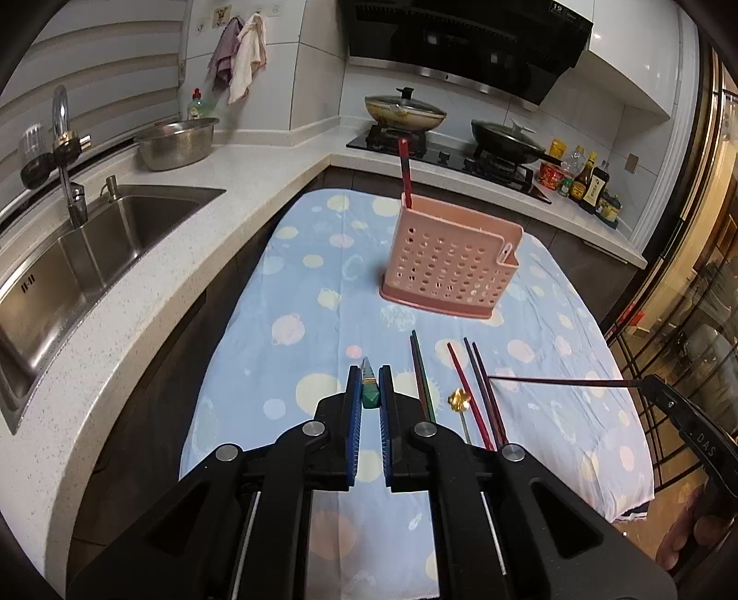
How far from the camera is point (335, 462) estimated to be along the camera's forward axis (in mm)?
65

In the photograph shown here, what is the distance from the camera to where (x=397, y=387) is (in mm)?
318

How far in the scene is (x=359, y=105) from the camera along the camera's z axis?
113.9 centimetres

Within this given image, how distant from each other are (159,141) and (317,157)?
0.460m

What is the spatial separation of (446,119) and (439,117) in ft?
1.083

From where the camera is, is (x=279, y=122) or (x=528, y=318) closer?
(x=528, y=318)

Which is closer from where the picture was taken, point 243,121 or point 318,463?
point 318,463

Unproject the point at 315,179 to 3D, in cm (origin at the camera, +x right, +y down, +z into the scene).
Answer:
(-15.2, -33.3, 72.8)

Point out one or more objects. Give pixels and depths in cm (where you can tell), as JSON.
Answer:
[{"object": "pink perforated utensil holder", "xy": [449, 262], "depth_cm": 36.5}, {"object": "dark red chopstick", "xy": [553, 381], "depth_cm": 35.0}, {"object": "gold-headed utensil", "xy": [459, 398], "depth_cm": 30.6}, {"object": "steel sink", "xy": [106, 240]}, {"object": "metal bowl", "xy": [177, 140], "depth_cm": 53.4}, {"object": "green chopstick", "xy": [370, 394]}]

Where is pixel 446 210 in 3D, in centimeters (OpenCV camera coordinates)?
(10.7, -12.6, 37.6)

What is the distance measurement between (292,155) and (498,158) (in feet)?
2.567

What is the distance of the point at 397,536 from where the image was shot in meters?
0.192

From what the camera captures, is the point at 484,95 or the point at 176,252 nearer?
the point at 176,252

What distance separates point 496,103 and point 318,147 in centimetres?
89.4

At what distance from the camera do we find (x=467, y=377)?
34.1cm

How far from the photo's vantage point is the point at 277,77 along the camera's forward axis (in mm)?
628

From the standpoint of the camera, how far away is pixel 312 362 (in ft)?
1.053

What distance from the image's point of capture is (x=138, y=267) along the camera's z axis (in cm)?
29.6
